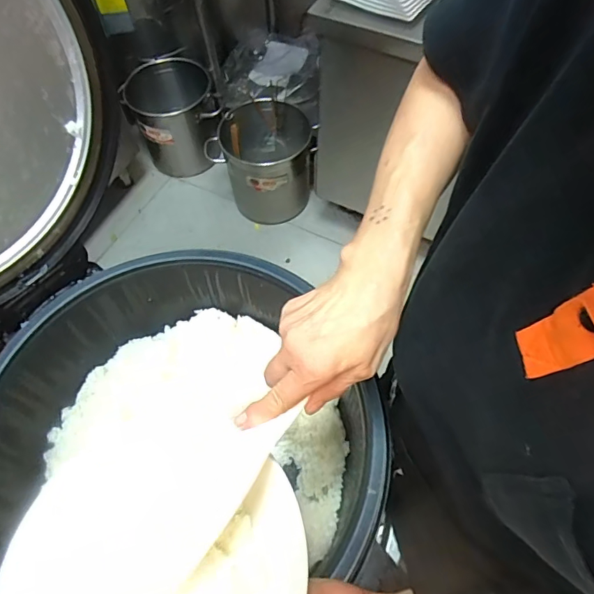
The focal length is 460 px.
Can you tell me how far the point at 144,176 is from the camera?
1803 millimetres

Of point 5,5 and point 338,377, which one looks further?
point 5,5

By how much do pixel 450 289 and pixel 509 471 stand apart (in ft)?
0.360

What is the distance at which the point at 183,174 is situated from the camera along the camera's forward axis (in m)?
1.800

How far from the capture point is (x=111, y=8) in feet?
4.728

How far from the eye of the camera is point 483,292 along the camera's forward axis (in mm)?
271

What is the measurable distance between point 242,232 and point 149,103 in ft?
1.893

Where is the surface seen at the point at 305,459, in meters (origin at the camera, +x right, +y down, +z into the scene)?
(0.010, 0.213, 0.621)

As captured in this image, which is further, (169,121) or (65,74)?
(169,121)

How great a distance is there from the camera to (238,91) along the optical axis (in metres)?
1.722

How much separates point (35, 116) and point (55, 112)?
0.069ft

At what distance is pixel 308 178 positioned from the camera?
160.2cm

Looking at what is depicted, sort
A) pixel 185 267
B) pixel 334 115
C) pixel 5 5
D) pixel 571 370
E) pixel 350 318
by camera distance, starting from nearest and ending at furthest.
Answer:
pixel 571 370, pixel 350 318, pixel 5 5, pixel 185 267, pixel 334 115

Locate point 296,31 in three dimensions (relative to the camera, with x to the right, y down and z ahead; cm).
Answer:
(-0.4, -110.2, 186.0)

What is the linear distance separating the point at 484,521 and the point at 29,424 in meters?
0.509

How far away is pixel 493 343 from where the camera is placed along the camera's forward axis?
0.261m

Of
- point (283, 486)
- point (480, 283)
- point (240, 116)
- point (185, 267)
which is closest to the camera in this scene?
point (480, 283)

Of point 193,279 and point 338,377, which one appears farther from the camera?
point 193,279

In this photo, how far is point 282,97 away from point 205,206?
1.691ft

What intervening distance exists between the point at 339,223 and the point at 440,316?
1.392 m

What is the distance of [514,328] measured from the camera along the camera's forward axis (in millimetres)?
248

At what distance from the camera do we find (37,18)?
1.411 ft

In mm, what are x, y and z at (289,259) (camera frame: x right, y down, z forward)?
(-28, -135, 1618)
